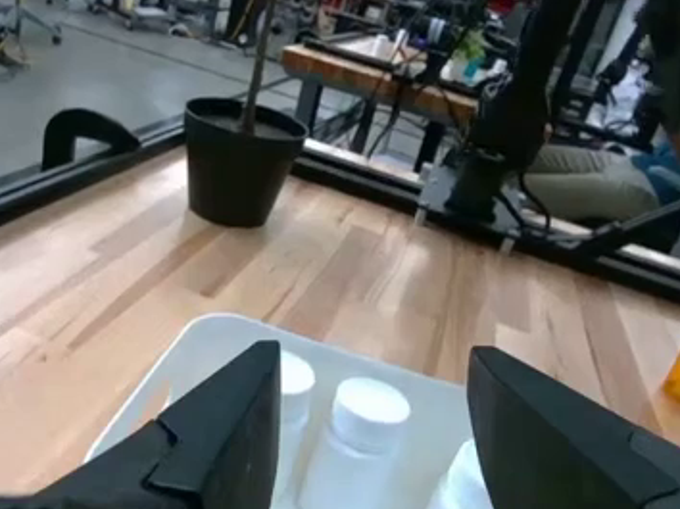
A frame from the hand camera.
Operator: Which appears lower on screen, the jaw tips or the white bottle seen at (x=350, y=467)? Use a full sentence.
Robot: The white bottle seen at (x=350, y=467) is lower in the picture.
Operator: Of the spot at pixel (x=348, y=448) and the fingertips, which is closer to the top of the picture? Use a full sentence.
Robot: The fingertips are nearer the top of the picture than the spot at pixel (x=348, y=448).
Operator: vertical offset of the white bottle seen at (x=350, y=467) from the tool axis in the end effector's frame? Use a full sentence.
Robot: For the arm to point straight at the white bottle seen at (x=350, y=467), its up/down shift in the gripper's frame is 13.3 cm down.
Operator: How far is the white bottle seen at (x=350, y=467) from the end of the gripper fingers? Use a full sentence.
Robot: The gap from the gripper tips to the white bottle seen at (x=350, y=467) is around 20.0 cm.
